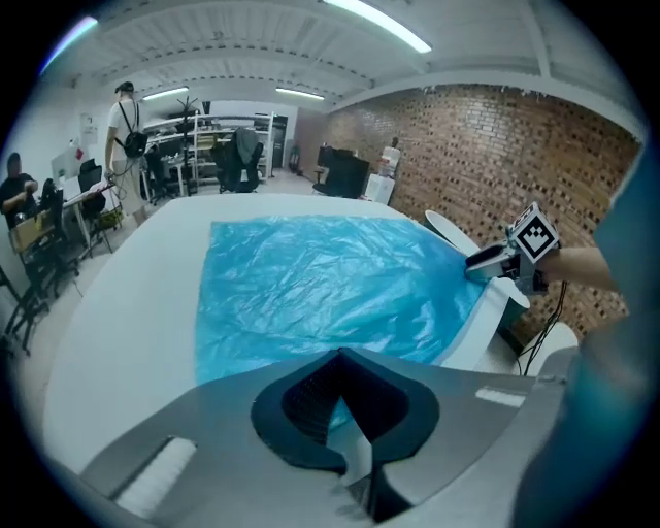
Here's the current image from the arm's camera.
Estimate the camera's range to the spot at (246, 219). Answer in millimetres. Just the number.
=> 294
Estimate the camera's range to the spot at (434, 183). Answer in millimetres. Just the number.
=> 1595
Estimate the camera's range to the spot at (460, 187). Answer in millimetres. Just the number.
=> 1327
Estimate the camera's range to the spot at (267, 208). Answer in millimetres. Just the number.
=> 355
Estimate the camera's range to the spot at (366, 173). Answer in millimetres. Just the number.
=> 2624
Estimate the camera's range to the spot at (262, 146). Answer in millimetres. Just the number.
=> 1605
